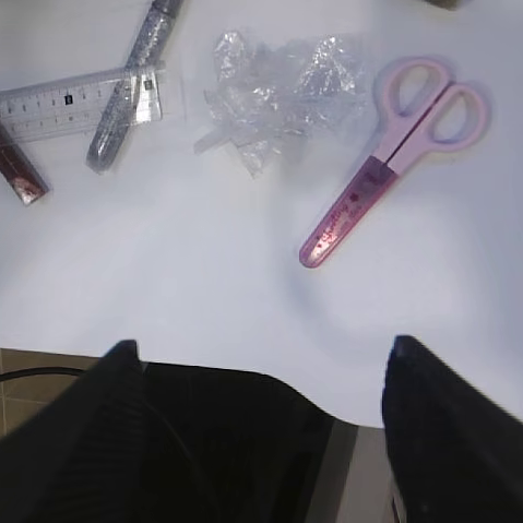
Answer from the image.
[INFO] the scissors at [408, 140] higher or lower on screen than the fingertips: higher
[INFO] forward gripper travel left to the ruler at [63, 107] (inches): 8.6
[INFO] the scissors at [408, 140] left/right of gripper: right
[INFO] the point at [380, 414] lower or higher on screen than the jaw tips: lower
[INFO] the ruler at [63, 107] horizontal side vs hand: left
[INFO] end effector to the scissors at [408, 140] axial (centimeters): 16.8
